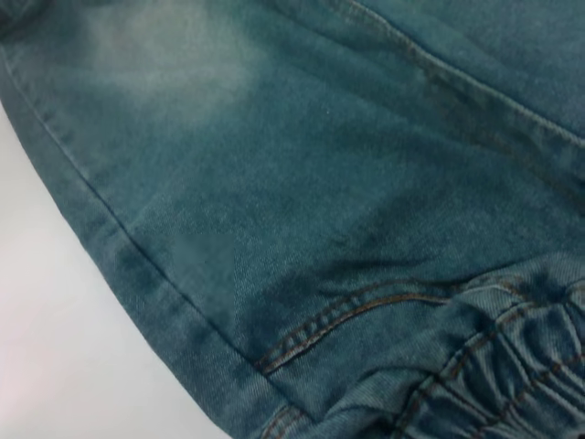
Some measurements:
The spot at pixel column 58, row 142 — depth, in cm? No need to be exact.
35 cm

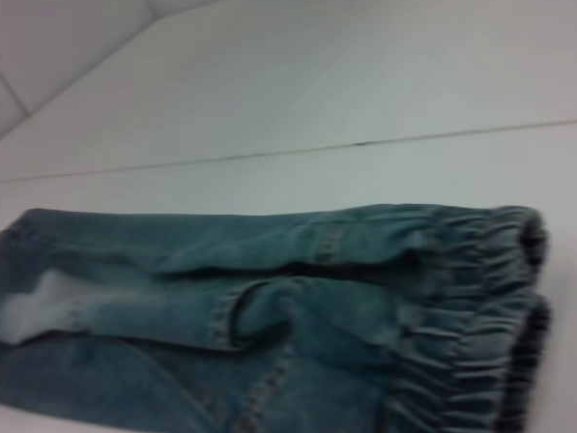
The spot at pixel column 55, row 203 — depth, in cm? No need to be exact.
64 cm

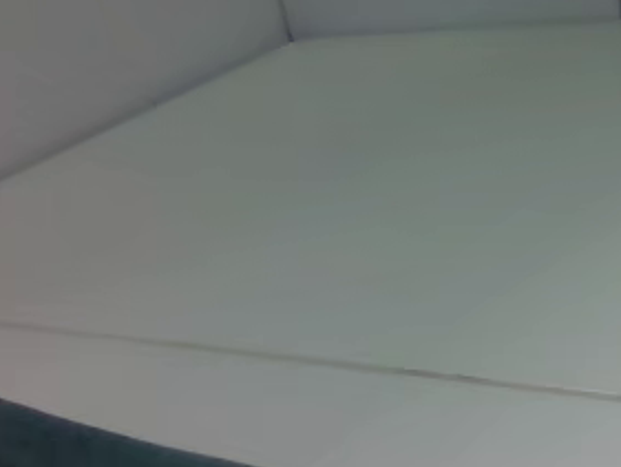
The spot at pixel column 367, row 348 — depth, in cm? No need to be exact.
65 cm

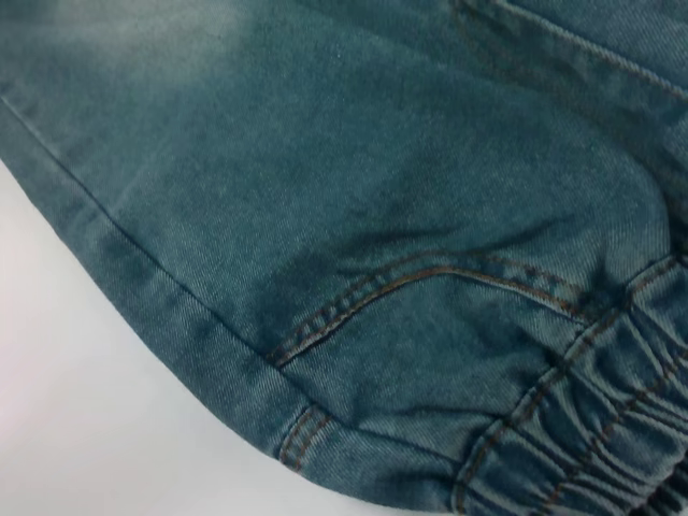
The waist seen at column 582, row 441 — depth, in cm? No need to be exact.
19 cm

